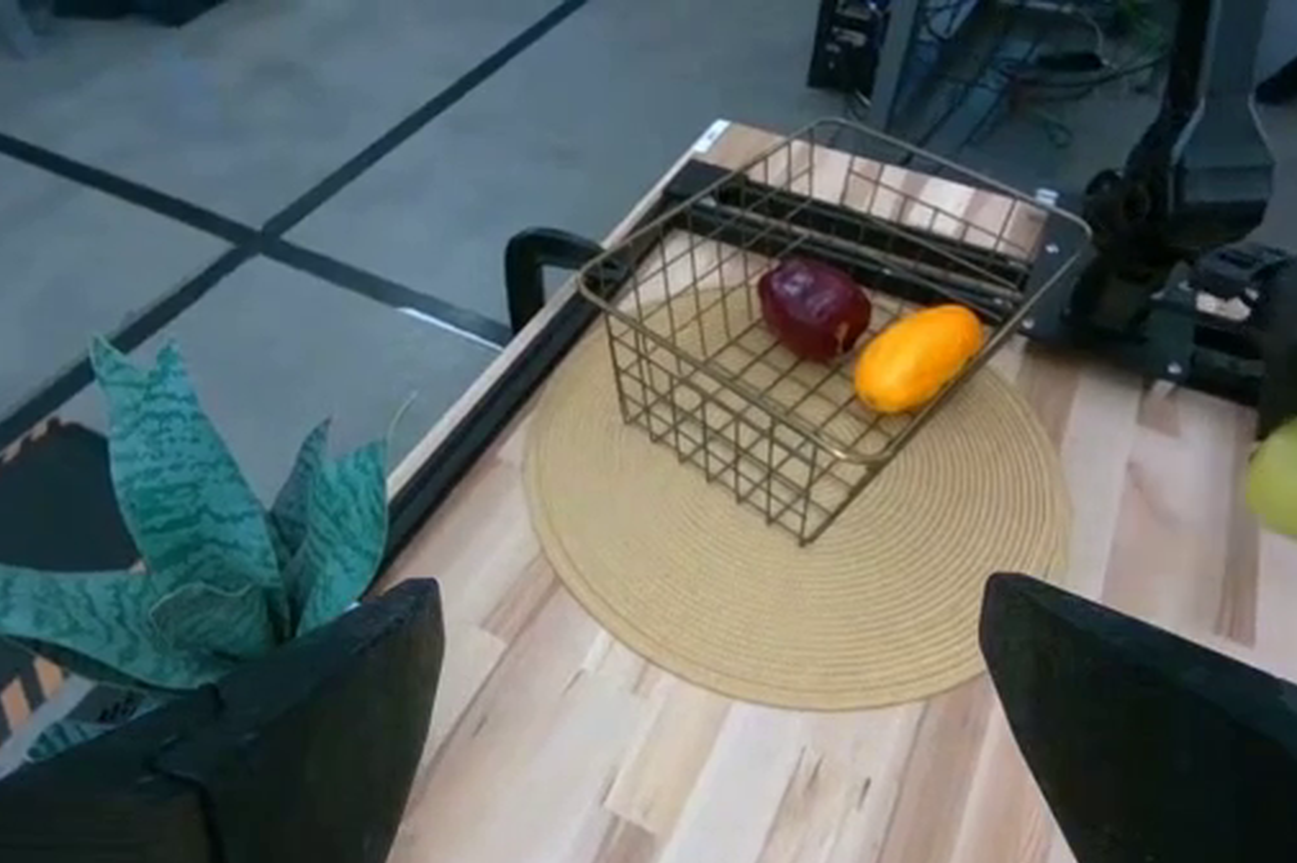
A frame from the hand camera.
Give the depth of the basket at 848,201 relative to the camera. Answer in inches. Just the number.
30.4
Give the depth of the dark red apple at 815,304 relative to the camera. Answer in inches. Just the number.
23.7
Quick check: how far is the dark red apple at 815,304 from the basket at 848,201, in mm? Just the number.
226
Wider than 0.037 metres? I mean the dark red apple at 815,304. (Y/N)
Y
